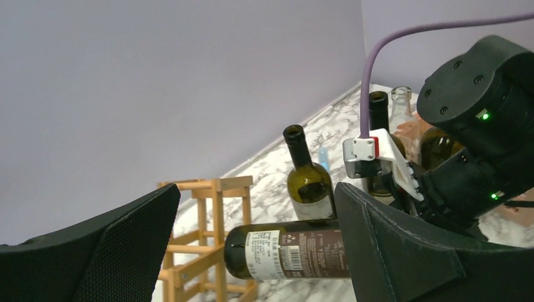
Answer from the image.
The fingertips would come level with the wine bottle at (379, 116) after a forward move of 210 millimeters.
Taken left-right from the claw, the wine bottle at (379, 116) is located 167 millimeters to the right.
Distance from the fingertips to the wooden wine rack at (216, 189): 295 millimeters.
Along the gripper's pointing direction, the white label at (262, 256) lies ahead of the fingertips by 40 millimeters.
